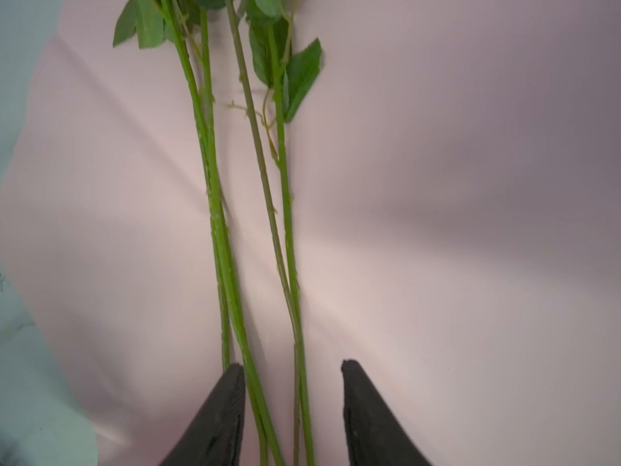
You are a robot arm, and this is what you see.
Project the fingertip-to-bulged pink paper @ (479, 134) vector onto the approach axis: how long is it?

8.3 centimetres forward.

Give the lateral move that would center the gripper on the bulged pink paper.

It's 10.4 centimetres right.

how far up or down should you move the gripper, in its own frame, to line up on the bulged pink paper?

Looks like 6.6 centimetres up.

